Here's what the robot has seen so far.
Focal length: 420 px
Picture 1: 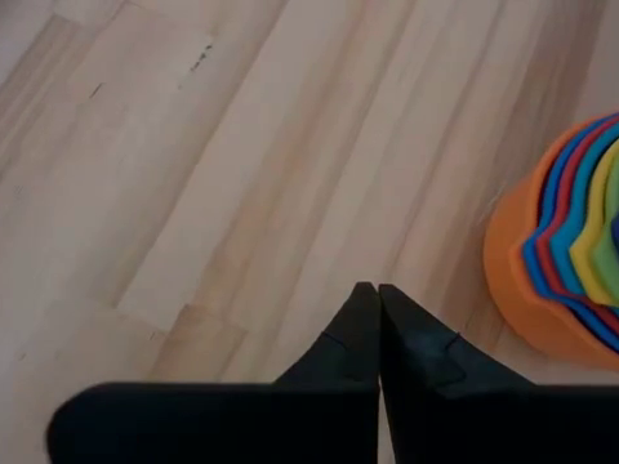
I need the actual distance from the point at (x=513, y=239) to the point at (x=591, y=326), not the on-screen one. About 35 mm.
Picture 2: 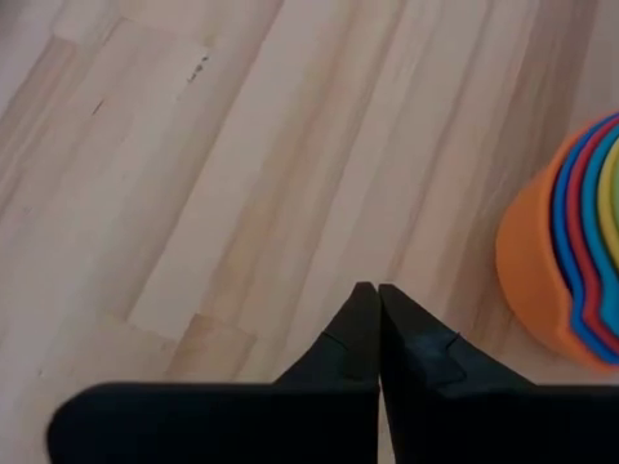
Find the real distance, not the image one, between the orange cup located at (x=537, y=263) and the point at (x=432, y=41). About 123 mm.
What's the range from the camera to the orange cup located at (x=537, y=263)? About 119 mm.
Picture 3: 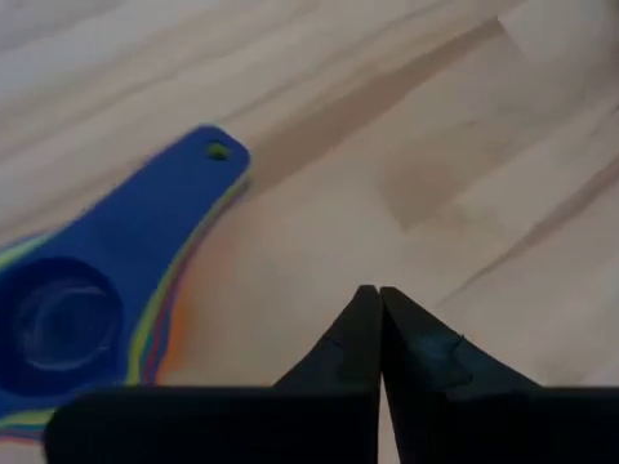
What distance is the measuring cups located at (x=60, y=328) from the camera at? About 168 mm.
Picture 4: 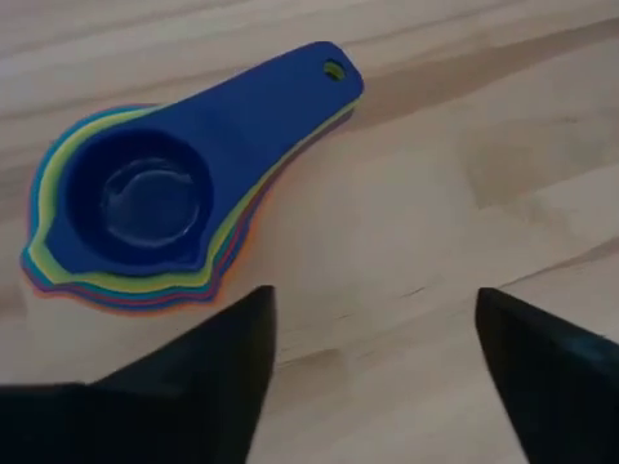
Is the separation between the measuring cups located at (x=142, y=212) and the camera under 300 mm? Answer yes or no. Yes.
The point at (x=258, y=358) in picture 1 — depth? About 158 mm.
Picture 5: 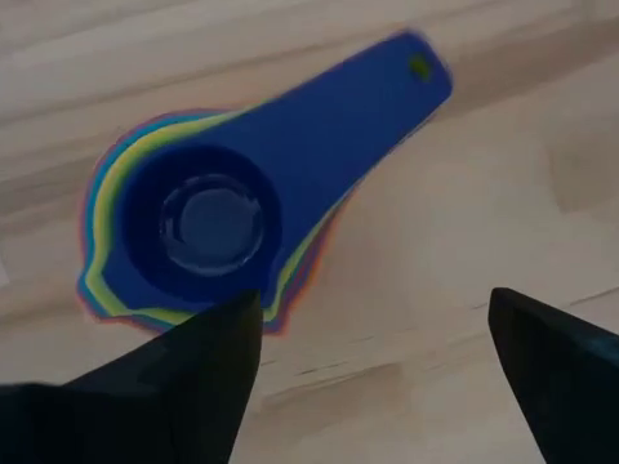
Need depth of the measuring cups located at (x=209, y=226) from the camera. About 146 mm.
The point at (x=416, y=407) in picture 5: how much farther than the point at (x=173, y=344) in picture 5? About 138 mm.
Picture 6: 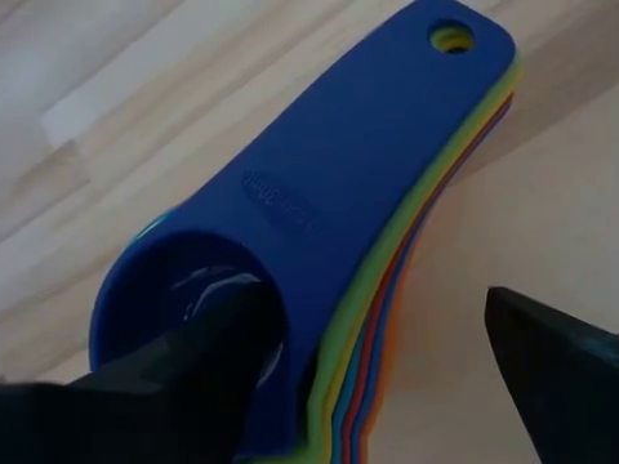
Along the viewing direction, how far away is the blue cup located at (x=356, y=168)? About 88 mm.
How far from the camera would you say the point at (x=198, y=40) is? About 188 mm.
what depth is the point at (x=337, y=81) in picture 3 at About 267 mm.
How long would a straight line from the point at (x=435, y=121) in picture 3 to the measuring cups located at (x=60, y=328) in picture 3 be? About 232 mm.
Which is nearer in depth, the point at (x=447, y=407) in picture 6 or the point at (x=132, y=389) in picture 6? The point at (x=132, y=389) in picture 6.
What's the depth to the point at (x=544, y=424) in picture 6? About 78 mm.
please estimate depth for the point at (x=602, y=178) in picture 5 About 210 mm.
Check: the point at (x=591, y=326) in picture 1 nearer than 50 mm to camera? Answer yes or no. No.
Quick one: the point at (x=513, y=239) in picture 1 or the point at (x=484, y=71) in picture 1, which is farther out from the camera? The point at (x=484, y=71) in picture 1.
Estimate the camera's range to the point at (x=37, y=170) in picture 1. About 180 mm.
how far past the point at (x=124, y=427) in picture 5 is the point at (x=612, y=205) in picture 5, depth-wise About 160 mm.
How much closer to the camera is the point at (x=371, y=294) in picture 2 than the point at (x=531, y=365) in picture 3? 146 mm.
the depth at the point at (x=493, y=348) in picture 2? About 156 mm.
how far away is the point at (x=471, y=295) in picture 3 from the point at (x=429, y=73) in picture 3 About 150 mm.
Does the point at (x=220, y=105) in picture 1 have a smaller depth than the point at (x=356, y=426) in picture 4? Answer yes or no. Yes.
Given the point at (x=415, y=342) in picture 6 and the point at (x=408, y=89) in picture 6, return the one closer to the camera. The point at (x=408, y=89) in picture 6.
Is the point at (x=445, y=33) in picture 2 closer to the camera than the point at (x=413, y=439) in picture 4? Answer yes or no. Yes.
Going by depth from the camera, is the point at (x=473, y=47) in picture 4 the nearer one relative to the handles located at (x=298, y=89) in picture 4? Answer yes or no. No.
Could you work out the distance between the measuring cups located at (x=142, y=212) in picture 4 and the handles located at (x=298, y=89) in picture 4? About 78 mm.
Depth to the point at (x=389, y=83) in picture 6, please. About 92 mm.
